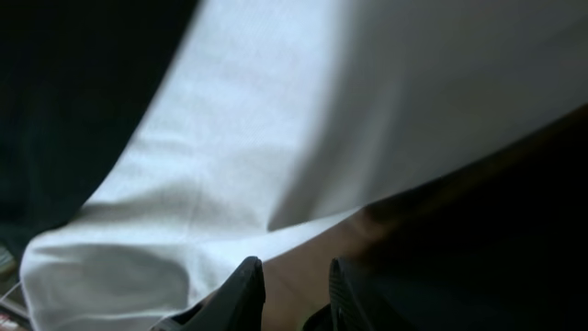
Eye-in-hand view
<question>Is the right half of the image free of the part of the black garment at (88, 49)?</question>
<answer>yes</answer>
<question>Was the camera aimed too far right to have the black garment at (88, 49) centred?</question>
<answer>yes</answer>
